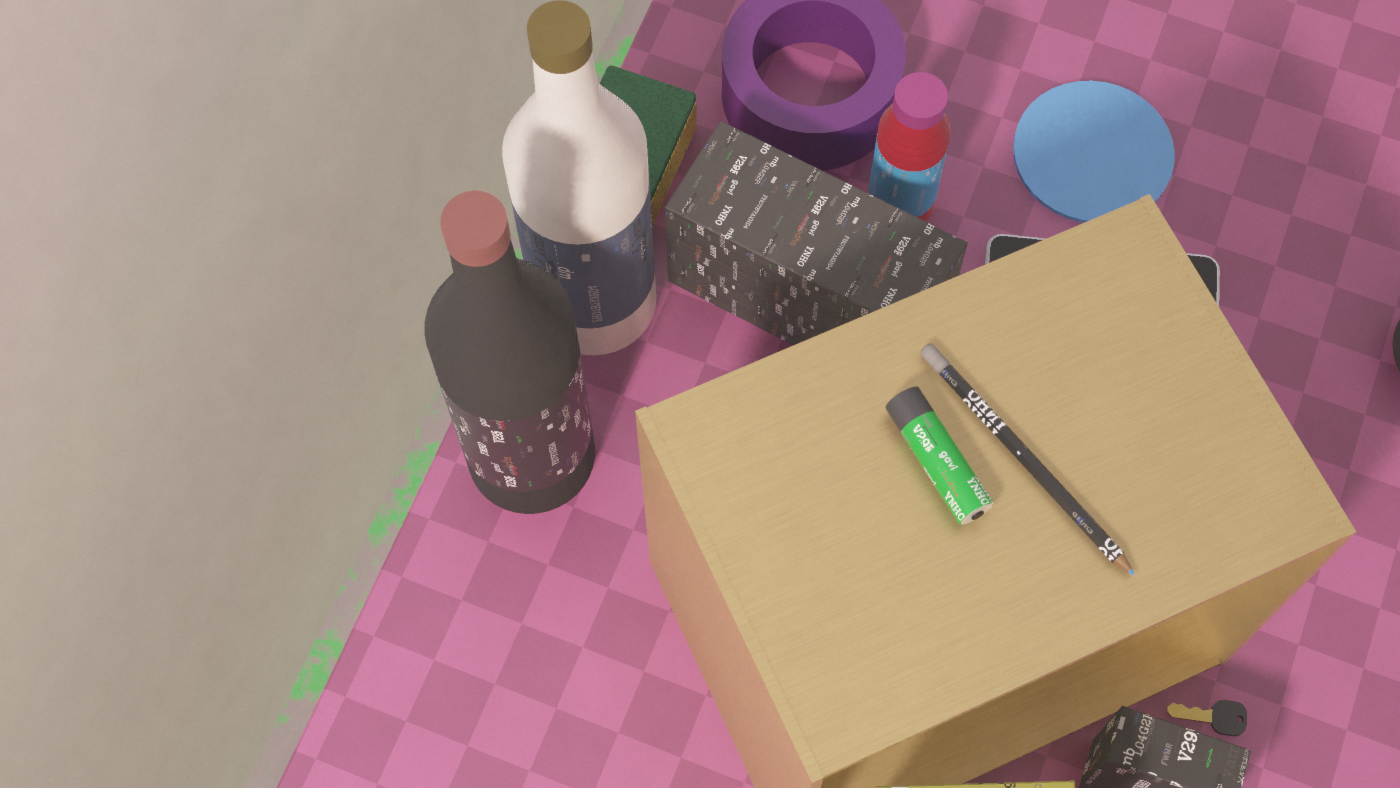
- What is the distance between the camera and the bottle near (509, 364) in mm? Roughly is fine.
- around 949 millimeters
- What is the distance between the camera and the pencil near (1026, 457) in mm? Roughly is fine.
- around 885 millimeters
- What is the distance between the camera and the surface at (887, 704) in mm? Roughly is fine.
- around 850 millimeters
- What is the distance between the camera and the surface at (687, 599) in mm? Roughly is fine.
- around 1013 millimeters
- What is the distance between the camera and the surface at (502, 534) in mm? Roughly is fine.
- around 1130 millimeters
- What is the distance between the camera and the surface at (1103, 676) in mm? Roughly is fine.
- around 1090 millimeters
